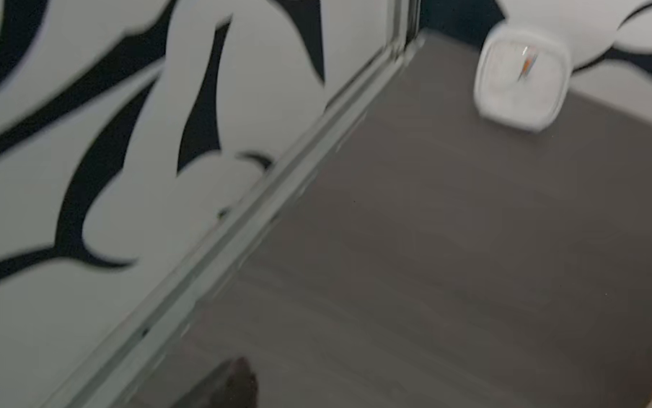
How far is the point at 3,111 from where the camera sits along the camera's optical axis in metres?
0.304

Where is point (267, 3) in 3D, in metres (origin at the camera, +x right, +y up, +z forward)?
(-0.046, 0.155, 0.414)

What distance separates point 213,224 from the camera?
0.488 meters

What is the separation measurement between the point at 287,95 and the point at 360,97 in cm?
9.2

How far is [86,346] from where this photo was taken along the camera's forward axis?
1.417 feet

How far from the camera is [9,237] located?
1.137 feet

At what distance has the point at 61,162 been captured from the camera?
34.7cm

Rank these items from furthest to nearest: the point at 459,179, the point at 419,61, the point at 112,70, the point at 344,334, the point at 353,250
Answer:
the point at 419,61 → the point at 459,179 → the point at 353,250 → the point at 344,334 → the point at 112,70

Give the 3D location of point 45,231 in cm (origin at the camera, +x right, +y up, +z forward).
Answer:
(-15.6, -1.0, 36.2)

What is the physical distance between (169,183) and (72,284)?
8.0cm

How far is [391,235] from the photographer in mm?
416

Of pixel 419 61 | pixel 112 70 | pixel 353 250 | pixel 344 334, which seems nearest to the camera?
pixel 112 70

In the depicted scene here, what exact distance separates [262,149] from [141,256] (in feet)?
0.411

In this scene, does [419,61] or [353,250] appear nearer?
[353,250]

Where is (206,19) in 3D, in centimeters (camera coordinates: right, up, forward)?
(-8.2, 12.5, 37.4)

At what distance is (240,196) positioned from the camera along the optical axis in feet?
1.645

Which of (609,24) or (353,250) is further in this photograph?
(609,24)

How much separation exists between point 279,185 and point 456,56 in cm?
24.3

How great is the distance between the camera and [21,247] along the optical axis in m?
0.356

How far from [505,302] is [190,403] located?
322mm

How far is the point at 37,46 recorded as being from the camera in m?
0.299

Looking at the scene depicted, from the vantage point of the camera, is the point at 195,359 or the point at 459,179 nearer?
the point at 195,359
